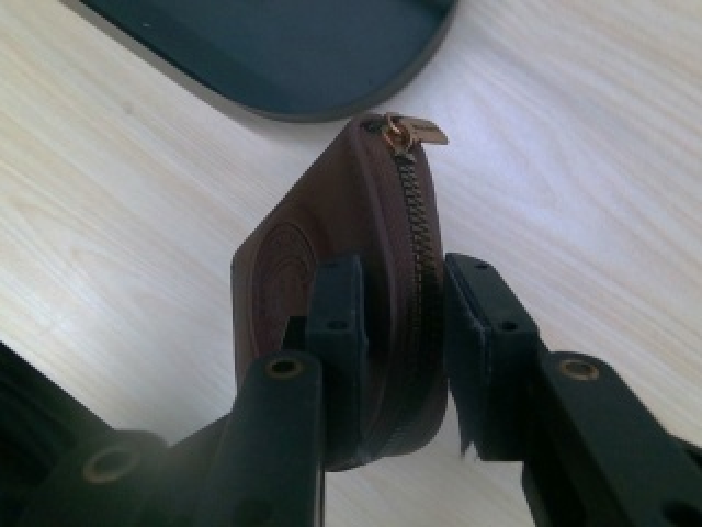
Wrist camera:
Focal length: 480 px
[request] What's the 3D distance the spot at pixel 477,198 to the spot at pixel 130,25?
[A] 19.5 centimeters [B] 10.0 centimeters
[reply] [A] 19.5 centimeters
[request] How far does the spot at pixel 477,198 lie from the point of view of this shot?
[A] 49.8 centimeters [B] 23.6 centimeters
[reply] [B] 23.6 centimeters
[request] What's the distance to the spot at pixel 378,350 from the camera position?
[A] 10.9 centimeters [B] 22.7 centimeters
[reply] [A] 10.9 centimeters
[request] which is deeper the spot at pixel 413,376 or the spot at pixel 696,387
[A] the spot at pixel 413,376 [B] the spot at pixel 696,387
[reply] [B] the spot at pixel 696,387
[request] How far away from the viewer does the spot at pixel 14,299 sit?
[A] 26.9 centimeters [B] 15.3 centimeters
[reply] [A] 26.9 centimeters
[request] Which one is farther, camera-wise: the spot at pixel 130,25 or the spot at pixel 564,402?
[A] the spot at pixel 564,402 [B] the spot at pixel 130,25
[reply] [B] the spot at pixel 130,25
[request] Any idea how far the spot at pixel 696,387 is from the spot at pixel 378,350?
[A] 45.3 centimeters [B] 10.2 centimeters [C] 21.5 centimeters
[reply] [C] 21.5 centimeters
